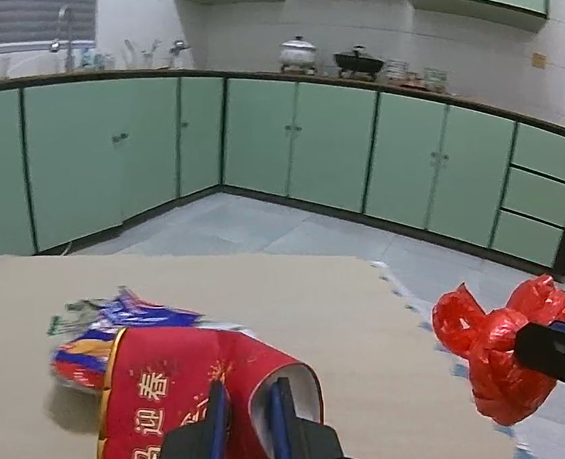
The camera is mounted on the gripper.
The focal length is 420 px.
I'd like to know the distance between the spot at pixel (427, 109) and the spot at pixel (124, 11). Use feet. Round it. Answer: 6
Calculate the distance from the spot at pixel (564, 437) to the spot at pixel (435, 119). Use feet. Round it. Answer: 5
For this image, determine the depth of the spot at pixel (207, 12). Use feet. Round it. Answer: 9
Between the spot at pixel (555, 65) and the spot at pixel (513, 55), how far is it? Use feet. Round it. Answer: 1
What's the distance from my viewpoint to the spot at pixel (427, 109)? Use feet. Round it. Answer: 6
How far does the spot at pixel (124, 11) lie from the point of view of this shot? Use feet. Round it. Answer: 7
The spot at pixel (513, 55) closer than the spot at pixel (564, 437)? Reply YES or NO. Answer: NO.
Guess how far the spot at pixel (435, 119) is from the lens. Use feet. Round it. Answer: 6
